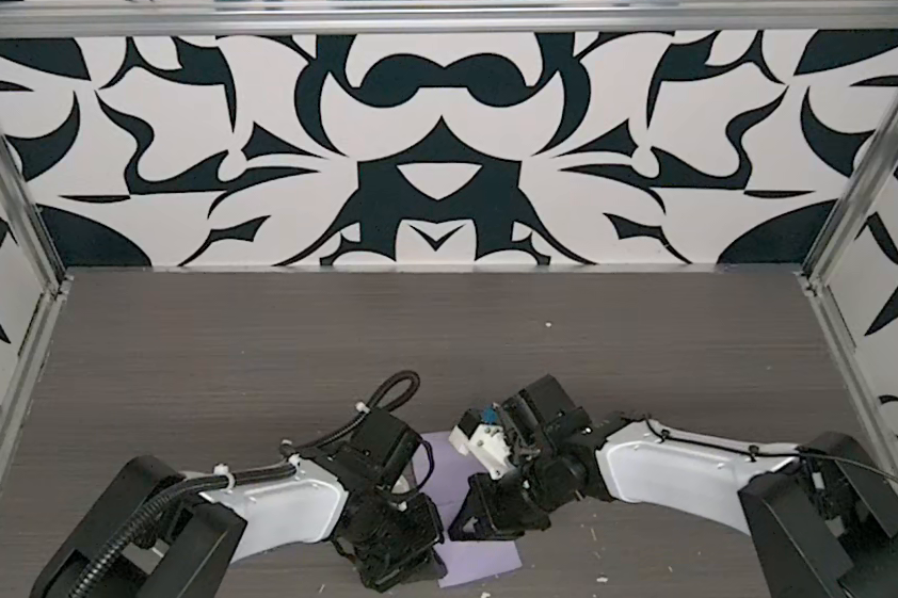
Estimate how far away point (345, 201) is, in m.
1.196
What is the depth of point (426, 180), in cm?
117.1
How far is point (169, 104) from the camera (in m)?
1.068
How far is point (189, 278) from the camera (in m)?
1.277
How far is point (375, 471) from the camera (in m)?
0.780
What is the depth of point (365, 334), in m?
1.200
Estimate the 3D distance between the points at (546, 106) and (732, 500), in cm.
66.3
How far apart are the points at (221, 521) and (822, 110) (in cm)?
98.8
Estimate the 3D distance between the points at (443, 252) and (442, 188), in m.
0.125
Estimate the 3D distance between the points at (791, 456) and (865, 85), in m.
0.719
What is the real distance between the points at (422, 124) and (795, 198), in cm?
56.6
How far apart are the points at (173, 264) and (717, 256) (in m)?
0.864
